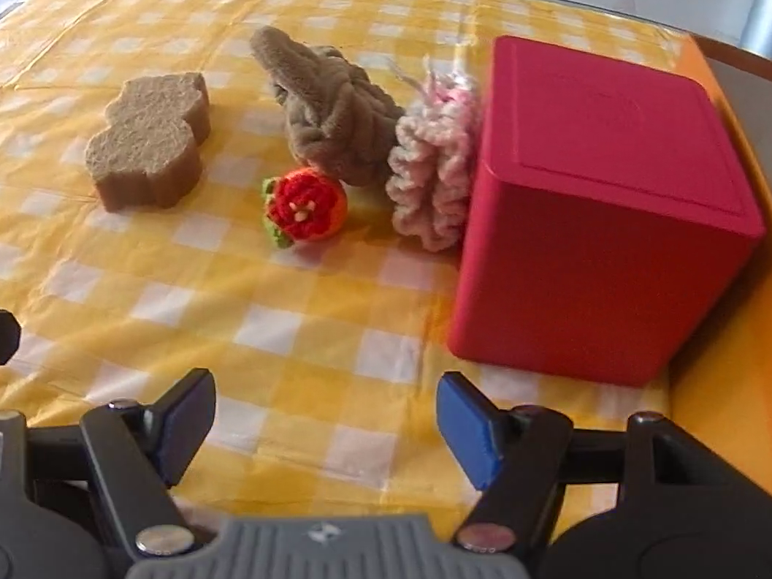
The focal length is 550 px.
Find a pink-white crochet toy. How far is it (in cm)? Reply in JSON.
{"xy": [431, 162], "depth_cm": 27.9}
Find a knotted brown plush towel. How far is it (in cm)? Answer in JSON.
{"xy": [342, 120], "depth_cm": 27.7}
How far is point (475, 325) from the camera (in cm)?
24.5
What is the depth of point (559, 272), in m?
0.205
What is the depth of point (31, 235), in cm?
33.3
